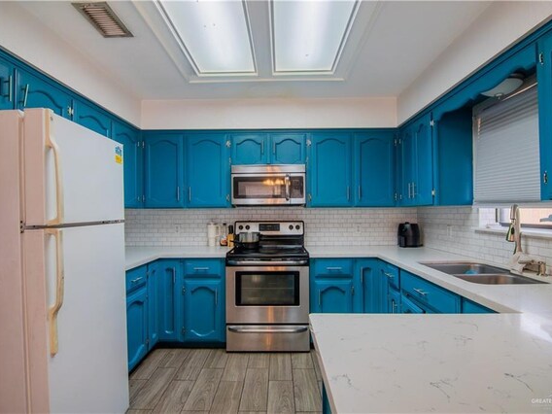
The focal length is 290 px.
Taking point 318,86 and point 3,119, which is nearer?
point 3,119

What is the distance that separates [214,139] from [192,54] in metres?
0.95

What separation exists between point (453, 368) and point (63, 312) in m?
1.52

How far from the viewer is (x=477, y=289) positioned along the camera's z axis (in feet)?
4.81

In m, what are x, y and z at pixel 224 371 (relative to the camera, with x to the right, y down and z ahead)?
(-0.43, 1.36, 2.39)

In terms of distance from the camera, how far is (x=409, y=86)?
275 cm

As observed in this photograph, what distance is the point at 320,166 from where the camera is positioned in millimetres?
3070

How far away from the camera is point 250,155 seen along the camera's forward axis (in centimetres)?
308

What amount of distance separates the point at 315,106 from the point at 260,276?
1.84m

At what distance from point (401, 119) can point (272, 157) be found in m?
1.37

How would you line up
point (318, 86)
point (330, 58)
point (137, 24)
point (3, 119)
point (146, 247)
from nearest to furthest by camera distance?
point (3, 119), point (137, 24), point (330, 58), point (318, 86), point (146, 247)

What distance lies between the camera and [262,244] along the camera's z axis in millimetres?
3229

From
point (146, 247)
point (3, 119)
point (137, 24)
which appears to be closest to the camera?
point (3, 119)

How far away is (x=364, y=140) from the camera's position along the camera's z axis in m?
3.09

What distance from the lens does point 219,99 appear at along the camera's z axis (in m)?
3.06

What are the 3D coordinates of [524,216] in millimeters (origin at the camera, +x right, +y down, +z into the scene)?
(1734, 65, 2023)

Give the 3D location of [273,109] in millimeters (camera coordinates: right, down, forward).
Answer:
(-25, -1034, 3068)

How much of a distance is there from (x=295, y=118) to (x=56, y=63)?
2023mm

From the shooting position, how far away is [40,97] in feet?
5.84

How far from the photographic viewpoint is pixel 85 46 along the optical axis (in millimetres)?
2036

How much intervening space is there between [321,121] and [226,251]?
1.66 meters

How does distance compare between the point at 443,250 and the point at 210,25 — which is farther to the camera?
the point at 443,250
